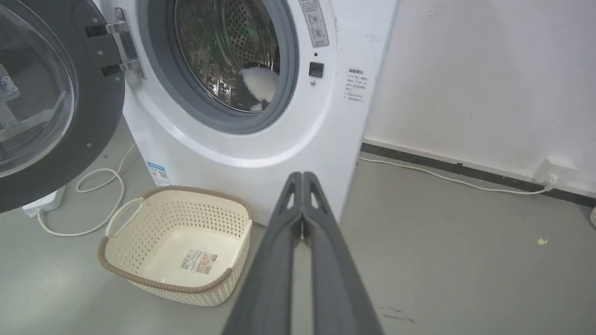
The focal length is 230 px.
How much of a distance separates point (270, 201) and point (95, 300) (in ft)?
1.586

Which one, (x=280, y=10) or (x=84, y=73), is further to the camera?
(x=84, y=73)

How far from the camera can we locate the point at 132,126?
0.608 meters

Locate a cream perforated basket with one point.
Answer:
(140, 274)

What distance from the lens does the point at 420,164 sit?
3.107 feet

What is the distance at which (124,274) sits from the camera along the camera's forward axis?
1.397 feet

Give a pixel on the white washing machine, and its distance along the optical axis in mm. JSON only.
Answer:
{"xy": [260, 154], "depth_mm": 517}

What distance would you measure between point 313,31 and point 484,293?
2.446 feet

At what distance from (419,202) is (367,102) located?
2.010 ft

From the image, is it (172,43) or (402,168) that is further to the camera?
(402,168)

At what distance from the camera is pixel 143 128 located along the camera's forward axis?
1.964 feet

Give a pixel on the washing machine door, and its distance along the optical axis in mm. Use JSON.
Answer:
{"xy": [42, 102], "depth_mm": 366}

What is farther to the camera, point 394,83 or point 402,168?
point 402,168

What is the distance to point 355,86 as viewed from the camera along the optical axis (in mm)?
340

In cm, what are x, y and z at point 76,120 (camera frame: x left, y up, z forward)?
(42.5, 8.9, 42.3)

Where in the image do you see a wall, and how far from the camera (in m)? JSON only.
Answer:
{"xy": [488, 84], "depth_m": 0.709}

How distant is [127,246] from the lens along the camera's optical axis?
53.2 cm

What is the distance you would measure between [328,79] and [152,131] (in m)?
0.488

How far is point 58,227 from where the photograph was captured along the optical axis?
0.667 m

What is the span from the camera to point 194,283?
55.7 cm

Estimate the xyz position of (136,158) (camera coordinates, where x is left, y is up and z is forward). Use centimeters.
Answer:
(66.8, 3.2, 93.4)
